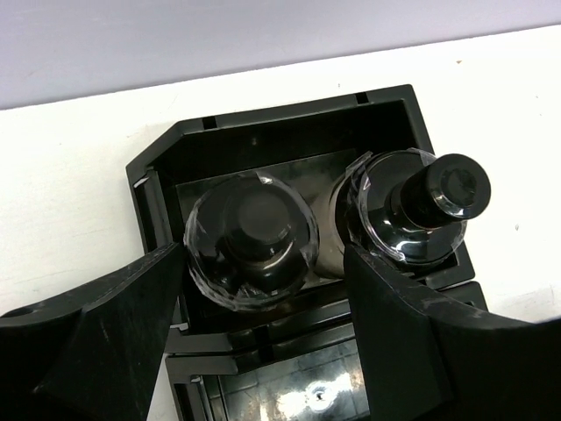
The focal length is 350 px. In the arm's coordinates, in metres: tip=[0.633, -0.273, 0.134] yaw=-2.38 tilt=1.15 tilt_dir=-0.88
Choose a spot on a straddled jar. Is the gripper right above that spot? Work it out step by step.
Straddled jar: at (252, 232)
Where the gripper would land: (261, 252)
Offset right in the picture ≈ -0.006 m
Offset up in the picture ≈ 0.005 m
Picture right, in the arm's axes = (cos(yaw), sin(yaw)) = (cos(-2.38), sin(-2.38)) = (-0.724, -0.690)
Picture up, in the arm's axes = (-sin(yaw), cos(yaw)) = (0.690, -0.724)
Move = offset right * picture right + offset up * picture up = -0.006 * (-0.724, -0.690) + 0.005 * (0.690, -0.724) = (0.008, 0.001) m
Target = tip + move = (0.633, -0.273) + (0.008, 0.001) = (0.641, -0.272) m
Distance to move = sqrt(0.008^2 + 0.001^2) = 0.008 m
Lined up (within 0.02 m)? 0.008 < 0.02, so yes
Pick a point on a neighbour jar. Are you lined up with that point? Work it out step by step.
Neighbour jar: at (421, 206)
Where the gripper would land: (261, 252)
Offset right in the picture ≈ 0.056 m
Offset up in the picture ≈ 0.014 m
Picture right, in the arm's axes = (cos(yaw), sin(yaw)) = (cos(-2.38), sin(-2.38)) = (-0.724, -0.690)
Picture up, in the arm's axes = (-sin(yaw), cos(yaw)) = (0.690, -0.724)
Move = offset right * picture right + offset up * picture up = 0.056 * (-0.724, -0.690) + 0.014 * (0.690, -0.724) = (-0.031, -0.049) m
Target = tip + move = (0.633, -0.273) + (-0.031, -0.049) = (0.602, -0.322) m
Distance to move = sqrt((-0.031)^2 + (-0.049)^2) = 0.058 m
Lined up (within 0.02 m)? 0.058 >= 0.02, so no
